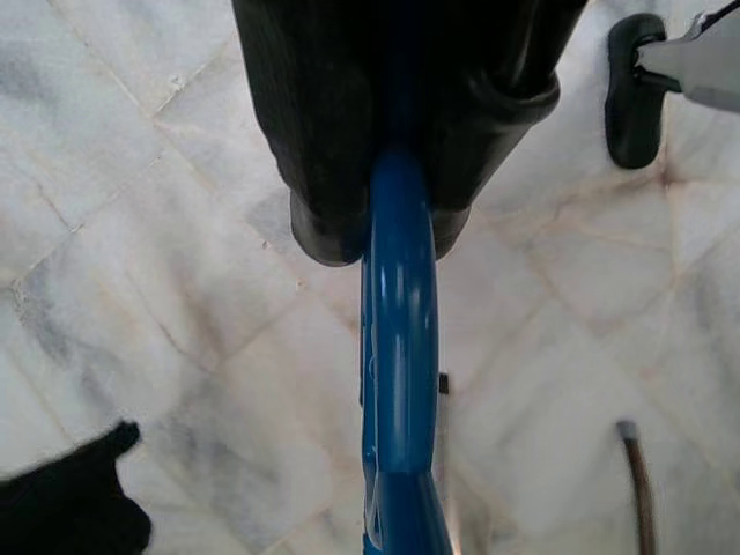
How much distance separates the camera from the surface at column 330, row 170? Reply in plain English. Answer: Around 0.068m.
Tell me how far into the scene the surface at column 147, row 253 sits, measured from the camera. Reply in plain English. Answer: 0.642m from the camera.
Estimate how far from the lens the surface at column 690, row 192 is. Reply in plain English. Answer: I'd estimate 0.622m.
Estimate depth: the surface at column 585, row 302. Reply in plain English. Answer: Close to 0.642m.
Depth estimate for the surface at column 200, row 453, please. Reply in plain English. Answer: Roughly 0.684m.
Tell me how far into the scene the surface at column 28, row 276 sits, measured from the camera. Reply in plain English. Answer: About 0.650m from the camera.
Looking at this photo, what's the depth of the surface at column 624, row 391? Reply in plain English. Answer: 0.661m from the camera.
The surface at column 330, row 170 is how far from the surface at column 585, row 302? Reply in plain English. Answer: ~0.652m
